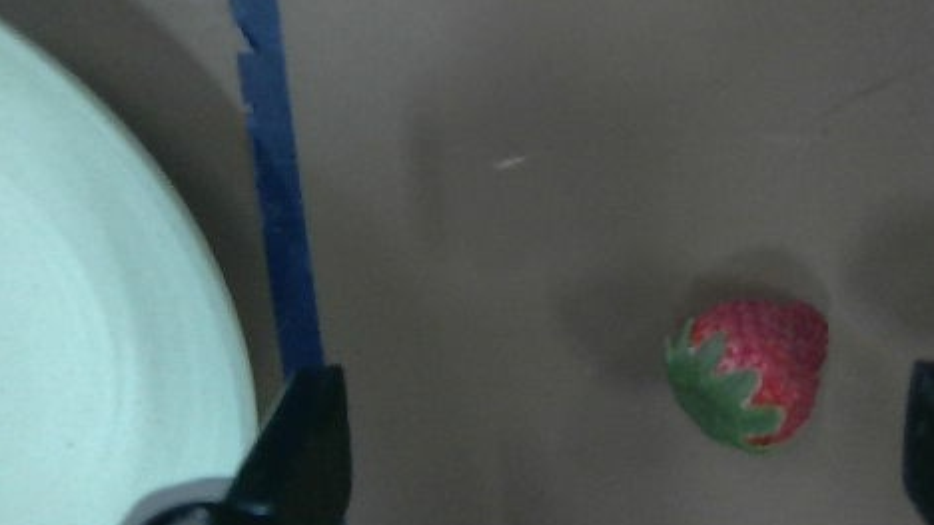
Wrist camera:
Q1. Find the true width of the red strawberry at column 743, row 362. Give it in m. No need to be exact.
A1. 0.03 m

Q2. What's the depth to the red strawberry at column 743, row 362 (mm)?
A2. 190 mm

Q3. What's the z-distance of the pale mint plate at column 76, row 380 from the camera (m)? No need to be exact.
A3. 0.21 m

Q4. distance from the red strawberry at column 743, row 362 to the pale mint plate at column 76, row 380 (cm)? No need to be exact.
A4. 15 cm

